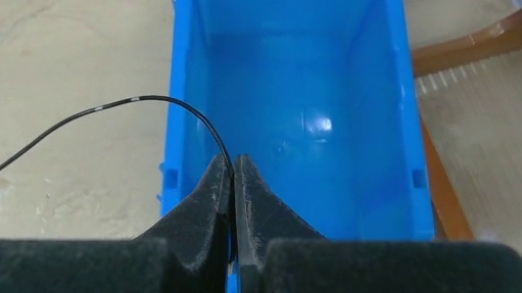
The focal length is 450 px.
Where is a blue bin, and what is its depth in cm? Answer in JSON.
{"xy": [296, 86], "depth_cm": 39.0}
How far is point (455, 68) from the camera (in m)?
0.40
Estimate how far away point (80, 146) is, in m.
0.38
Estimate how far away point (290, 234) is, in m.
0.08
